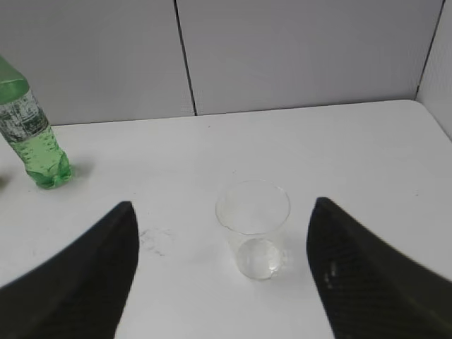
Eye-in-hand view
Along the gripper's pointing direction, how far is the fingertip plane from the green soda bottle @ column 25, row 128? ~13.6 inches
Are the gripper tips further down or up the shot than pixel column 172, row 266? Up
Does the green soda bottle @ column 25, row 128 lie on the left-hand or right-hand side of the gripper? Left
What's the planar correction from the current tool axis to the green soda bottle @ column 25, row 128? Left 10.1 inches and down 3.3 inches
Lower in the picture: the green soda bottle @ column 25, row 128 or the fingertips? The fingertips
